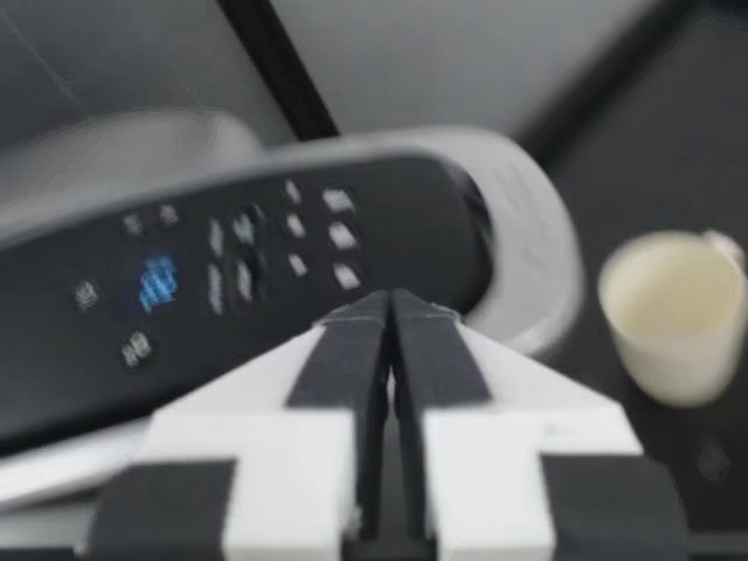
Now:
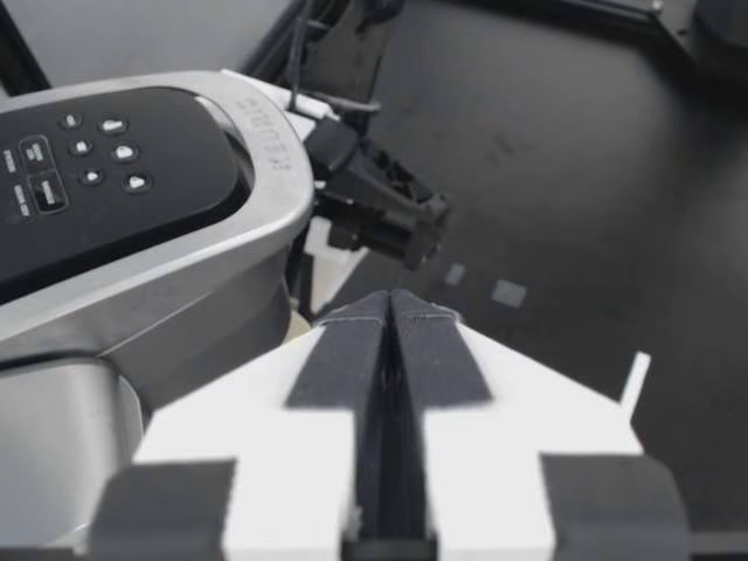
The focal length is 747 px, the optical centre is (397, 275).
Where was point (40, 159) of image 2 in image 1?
[246, 234]
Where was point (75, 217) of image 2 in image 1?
[266, 317]
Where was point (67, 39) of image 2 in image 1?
[350, 68]
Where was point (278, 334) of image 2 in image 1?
hidden
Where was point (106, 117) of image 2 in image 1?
[330, 184]
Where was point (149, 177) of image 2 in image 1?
[360, 267]
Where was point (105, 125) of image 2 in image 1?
[327, 194]
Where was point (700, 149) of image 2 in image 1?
out of view
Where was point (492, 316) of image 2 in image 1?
out of view
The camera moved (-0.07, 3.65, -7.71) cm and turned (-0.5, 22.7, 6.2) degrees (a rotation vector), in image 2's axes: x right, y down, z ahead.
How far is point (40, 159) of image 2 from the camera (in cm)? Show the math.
In image 1: (246, 234)
Lens distortion: small
Corrected for the turn = (246, 234) rotated by (0.5, -22.7, -6.2) degrees = (-114, 257)
Disparity in x = -114 - 40 = -154 px
Pixels from centre = -114 - 397 = -511 px
Depth = (focal length * move right - pixels from centre * move ahead) / disparity = (747 * (-0.07) - (-511) * (-7.71)) / (-154) = (-52.29 - 3939.81) / (-154) = -3992.1 / (-154) = 25.9 cm
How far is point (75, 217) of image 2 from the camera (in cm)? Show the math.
In image 1: (266, 317)
Lens distortion: small
Corrected for the turn = (266, 317) rotated by (0.5, -22.7, -6.2) degrees = (-74, 351)
Disparity in x = -74 - 75 = -149 px
Pixels from centre = -74 - 397 = -471 px
Depth = (focal length * move right - pixels from centre * move ahead) / disparity = (747 * (-0.07) - (-471) * (-7.71)) / (-149) = (-52.29 - 3631.41) / (-149) = -3683.7 / (-149) = 24.7 cm
